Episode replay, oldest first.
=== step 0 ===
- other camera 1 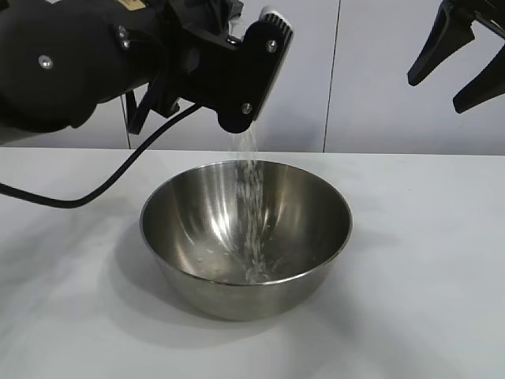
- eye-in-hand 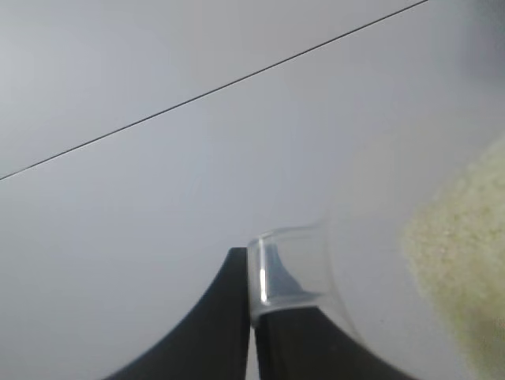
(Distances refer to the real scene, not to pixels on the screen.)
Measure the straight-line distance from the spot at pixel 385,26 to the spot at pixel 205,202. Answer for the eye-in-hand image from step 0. 28.0 centimetres
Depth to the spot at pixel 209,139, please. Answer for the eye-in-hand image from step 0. 42.7 centimetres
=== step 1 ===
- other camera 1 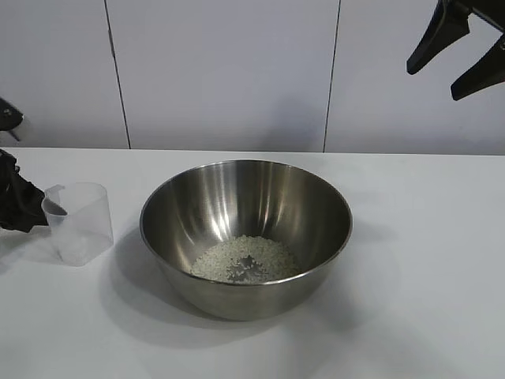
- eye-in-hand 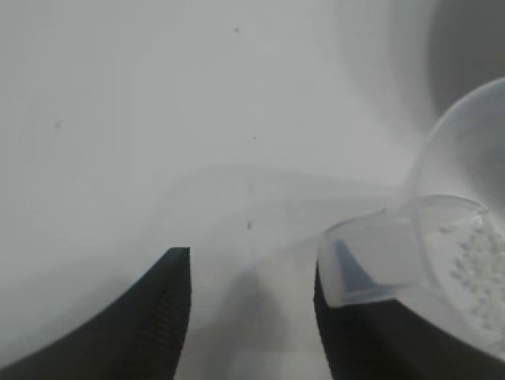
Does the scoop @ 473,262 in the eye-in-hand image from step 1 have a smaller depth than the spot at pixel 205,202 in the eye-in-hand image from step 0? yes
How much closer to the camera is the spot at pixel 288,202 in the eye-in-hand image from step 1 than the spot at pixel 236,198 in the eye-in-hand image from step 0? 23.0 centimetres
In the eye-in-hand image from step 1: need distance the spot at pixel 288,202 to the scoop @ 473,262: 7.9 centimetres
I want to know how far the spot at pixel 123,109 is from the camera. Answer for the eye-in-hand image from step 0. 43.4 centimetres
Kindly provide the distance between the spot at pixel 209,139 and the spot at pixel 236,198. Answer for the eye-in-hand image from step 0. 6.9 centimetres
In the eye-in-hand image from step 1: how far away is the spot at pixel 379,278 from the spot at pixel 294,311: 3.8 centimetres
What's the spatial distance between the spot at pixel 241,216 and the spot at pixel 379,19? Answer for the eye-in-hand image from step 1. 13.1 centimetres
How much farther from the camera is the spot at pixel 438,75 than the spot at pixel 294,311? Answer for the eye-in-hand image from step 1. 3.7 centimetres
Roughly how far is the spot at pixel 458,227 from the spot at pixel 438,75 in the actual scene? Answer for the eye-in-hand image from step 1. 7.9 centimetres
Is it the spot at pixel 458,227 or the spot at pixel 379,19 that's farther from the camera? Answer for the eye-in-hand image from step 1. the spot at pixel 379,19
